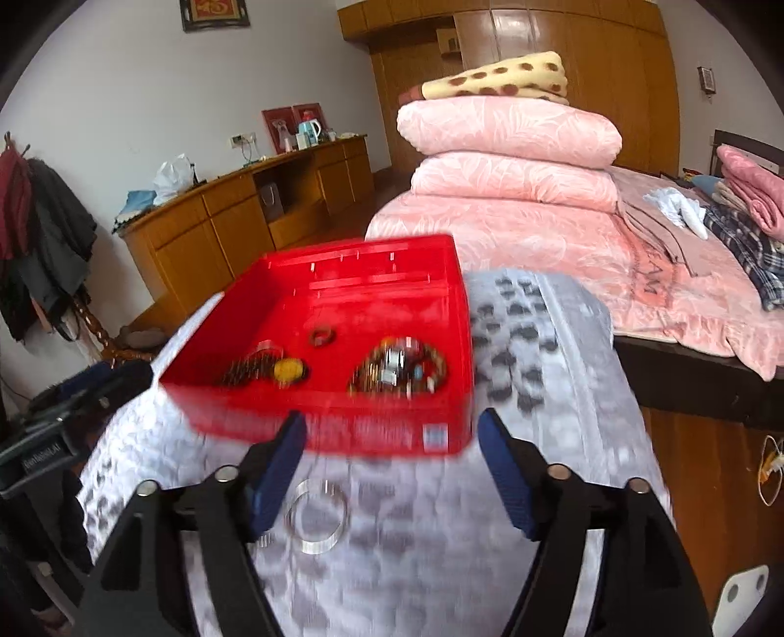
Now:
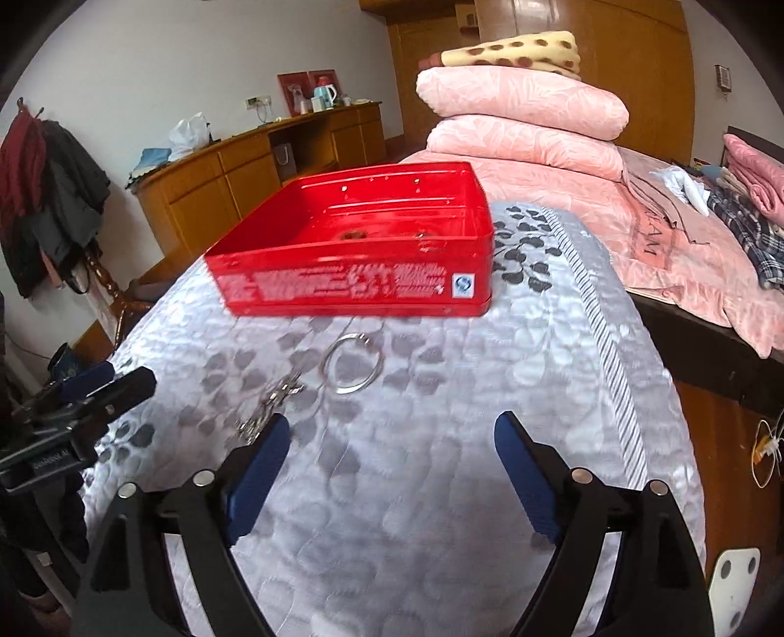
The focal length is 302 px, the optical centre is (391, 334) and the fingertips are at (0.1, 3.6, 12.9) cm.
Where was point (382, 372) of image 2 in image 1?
[348, 528]
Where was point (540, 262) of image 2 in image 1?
[533, 368]
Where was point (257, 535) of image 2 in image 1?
out of view
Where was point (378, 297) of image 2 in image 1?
[343, 443]
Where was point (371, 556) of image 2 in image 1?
out of view
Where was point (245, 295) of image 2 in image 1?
[207, 421]
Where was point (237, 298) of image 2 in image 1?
[200, 420]
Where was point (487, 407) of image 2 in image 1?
[456, 574]
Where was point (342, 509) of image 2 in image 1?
out of view
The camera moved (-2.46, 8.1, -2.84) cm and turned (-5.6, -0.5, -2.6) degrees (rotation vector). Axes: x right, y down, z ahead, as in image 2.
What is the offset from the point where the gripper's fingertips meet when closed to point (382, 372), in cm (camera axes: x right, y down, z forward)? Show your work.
In image 1: (348, 528)
Lens distortion: too large to triangulate
Depth by eye: about 20.2 cm
Right of the camera = (x - centre x) * depth / focal length = (382 - 391) * 20.2 / 302 = -0.6 cm
Down from the camera = (y - centre y) * depth / focal length = (372 - 334) * 20.2 / 302 = 2.5 cm
From the fingertips = (right, down, depth) - fingertips = (-0.6, 2.5, 20.2) - (0.1, 3.6, 12.9) = (-0.7, -1.1, 7.3) cm
Between the fingers? no
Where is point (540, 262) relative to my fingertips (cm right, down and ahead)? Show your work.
In image 1: (533, 368)
Lens distortion: too large to triangulate
Depth by eye: about 26.8 cm
Right of the camera: about 14.8 cm
Down from the camera: about -7.1 cm
From the fingertips = (right, down, depth) - fingertips = (14.8, -7.1, 26.8) - (0.1, 3.6, 12.9) = (14.7, -10.7, 13.9) cm
Between the fingers? no
